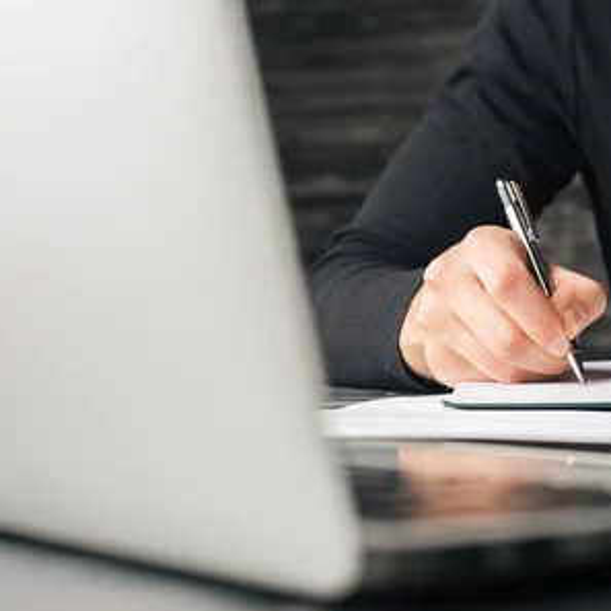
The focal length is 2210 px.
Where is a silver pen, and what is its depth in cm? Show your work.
Location: (533, 256)
Edges: (505, 182), (585, 383)
Size in the image = sqrt((585 - 505)^2 + (383 - 182)^2) = 216 px
Physical size ≈ 10.5 cm
Distance from the camera = focal length * physical size / size in the image = 2210 * 10.5 / 216 = 107.4 cm
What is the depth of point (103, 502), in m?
0.600
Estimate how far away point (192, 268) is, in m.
0.566
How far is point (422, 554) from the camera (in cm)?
57.1
